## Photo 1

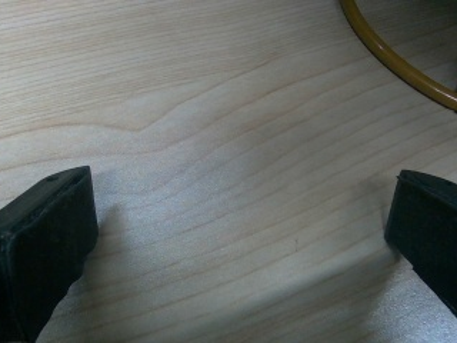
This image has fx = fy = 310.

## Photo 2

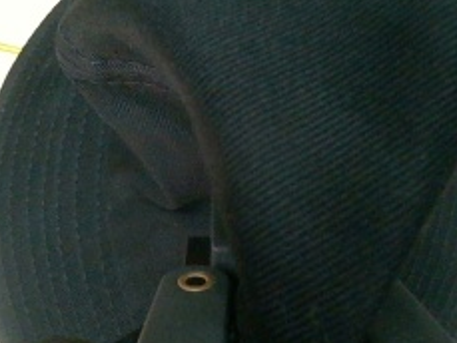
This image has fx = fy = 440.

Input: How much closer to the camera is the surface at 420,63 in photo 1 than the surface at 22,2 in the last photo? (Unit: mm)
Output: 133 millimetres
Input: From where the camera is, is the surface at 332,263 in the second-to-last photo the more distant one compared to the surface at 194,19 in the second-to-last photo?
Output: no
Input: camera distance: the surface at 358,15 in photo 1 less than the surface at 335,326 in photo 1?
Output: no
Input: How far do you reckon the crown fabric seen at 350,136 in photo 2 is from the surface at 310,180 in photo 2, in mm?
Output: 9 millimetres
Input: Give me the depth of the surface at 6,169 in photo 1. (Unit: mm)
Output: 119 millimetres
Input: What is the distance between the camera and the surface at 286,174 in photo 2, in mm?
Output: 72 millimetres
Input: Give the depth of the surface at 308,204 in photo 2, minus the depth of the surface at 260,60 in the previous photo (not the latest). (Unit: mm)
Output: -85 millimetres
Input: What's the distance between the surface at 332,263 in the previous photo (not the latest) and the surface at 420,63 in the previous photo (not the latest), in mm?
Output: 113 millimetres
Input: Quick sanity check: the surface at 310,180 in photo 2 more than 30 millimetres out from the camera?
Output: yes
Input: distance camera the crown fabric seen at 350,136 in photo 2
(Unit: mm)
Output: 70 millimetres
